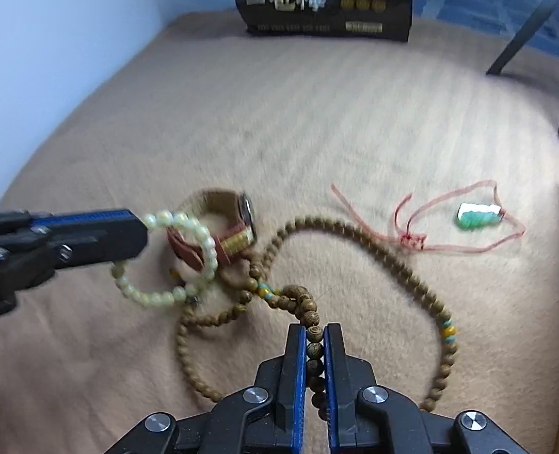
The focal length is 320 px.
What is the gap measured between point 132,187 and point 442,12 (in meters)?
0.582

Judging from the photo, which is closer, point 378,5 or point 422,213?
point 422,213

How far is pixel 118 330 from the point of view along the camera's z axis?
0.184 metres

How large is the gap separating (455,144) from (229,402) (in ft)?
0.769

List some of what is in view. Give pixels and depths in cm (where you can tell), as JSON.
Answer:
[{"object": "tan blanket", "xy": [320, 114], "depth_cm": 26.2}, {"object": "long brown wooden bead necklace", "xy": [372, 248]}, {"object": "bracelet", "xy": [165, 264]}]

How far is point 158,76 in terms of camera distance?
0.396 metres

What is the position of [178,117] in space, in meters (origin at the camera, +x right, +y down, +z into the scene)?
(-0.108, -0.116, 0.311)

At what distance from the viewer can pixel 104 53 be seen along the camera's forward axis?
44.3 centimetres

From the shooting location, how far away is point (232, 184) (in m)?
0.233

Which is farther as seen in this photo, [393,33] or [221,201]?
[393,33]

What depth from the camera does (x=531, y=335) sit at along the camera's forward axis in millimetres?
125

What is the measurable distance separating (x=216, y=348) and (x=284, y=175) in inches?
4.98

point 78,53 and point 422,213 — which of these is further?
point 78,53

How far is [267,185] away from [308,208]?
0.037m

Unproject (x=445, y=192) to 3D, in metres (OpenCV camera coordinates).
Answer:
(0.110, -0.025, 0.191)

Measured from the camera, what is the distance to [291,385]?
0.078 meters

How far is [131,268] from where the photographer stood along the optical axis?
0.210m

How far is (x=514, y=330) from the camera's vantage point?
129mm
